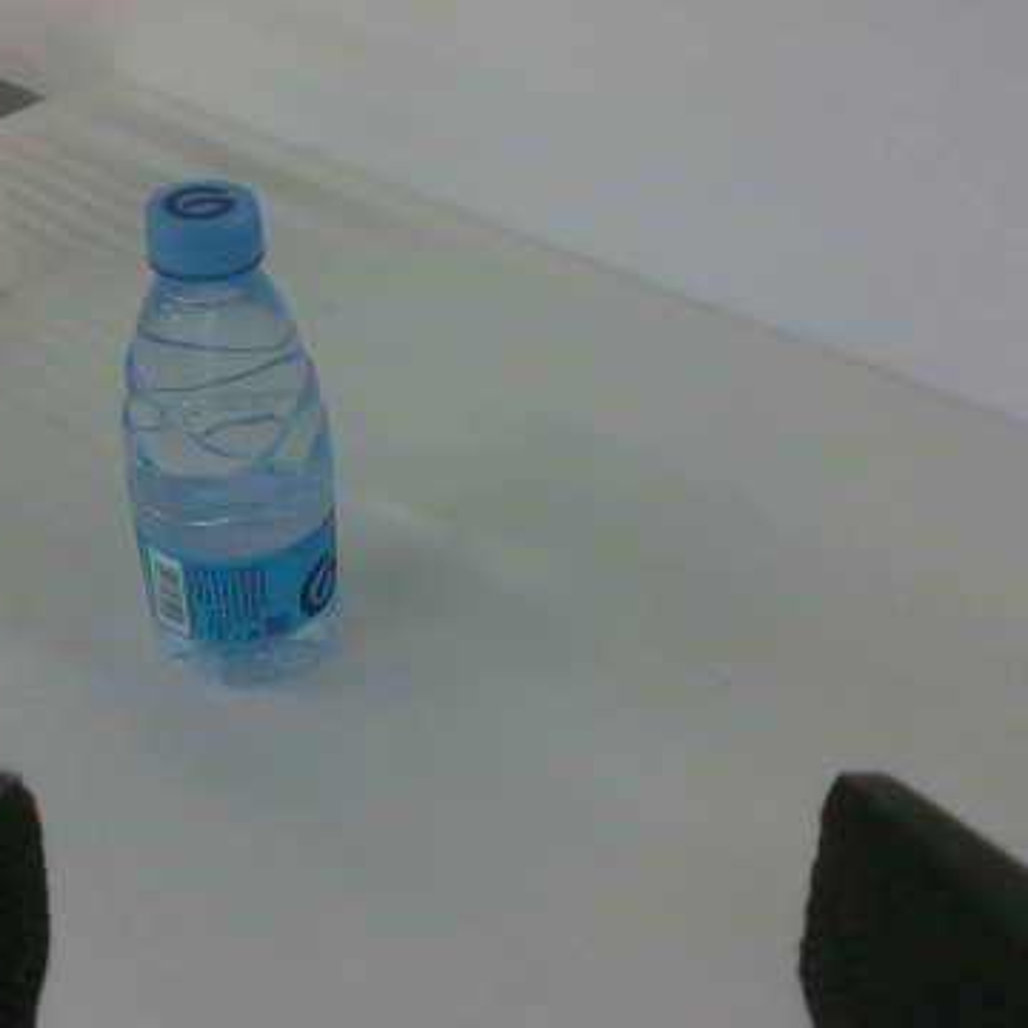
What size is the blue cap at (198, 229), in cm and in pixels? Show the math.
True size ~ 3.0 cm
Endpoints: (147, 229), (261, 229)
Apparent size = 261 - 147 = 114 px
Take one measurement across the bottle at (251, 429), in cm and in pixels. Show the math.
True size ~ 5.9 cm
Endpoints: (127, 436), (327, 426)
Apparent size = sqrt((327 - 127)**2 + (436 - 426)**2) = 200 px
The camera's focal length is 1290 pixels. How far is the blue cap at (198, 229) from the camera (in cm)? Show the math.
Depth = focal length * true size / apparent size = 1290 * 3.0 / 114 = 33.9 cm
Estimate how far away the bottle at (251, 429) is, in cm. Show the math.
Depth = focal length * true size / apparent size = 1290 * 5.9 / 200 = 38.1 cm
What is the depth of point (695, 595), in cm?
47.5
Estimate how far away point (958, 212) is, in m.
0.531
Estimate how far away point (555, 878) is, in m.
0.382
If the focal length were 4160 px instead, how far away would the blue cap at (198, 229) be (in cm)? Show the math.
Depth = focal length * true size / apparent size = 4160 * 3.0 / 114 = 109.5 cm
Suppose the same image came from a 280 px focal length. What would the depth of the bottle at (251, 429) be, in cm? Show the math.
Depth = focal length * true size / apparent size = 280 * 5.9 / 200 = 8.3 cm
